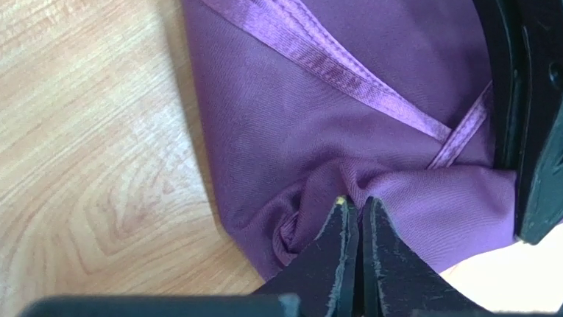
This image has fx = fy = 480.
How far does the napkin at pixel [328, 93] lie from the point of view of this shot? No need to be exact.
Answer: I'd estimate 0.17 meters.
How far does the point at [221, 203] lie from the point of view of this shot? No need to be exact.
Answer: I'd estimate 0.16 meters.
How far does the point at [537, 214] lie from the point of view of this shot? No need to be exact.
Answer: I'd estimate 0.18 meters.
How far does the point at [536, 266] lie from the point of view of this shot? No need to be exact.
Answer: I'd estimate 0.22 meters.
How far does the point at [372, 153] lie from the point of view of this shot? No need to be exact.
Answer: I'd estimate 0.17 meters.
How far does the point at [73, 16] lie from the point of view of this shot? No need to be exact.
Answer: I'd estimate 0.15 meters.
